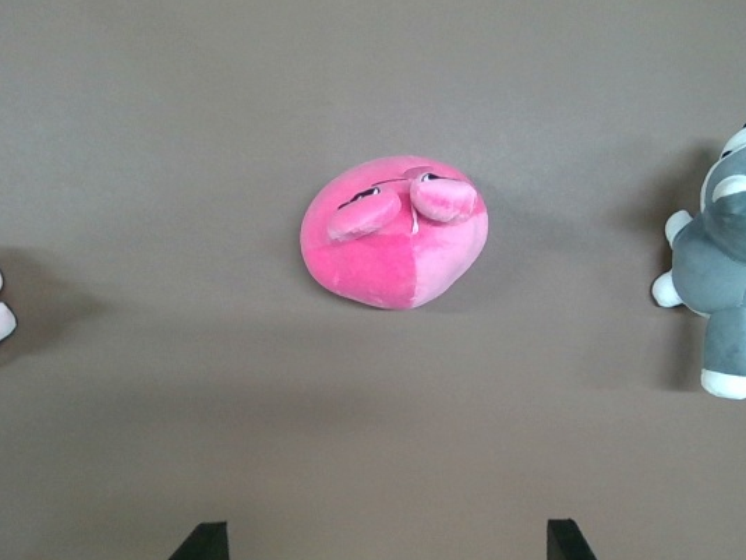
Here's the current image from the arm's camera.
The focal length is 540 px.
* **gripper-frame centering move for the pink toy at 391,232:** Left 1.5 cm, up 10.9 cm.
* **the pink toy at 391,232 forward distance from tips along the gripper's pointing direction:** 31.5 cm.
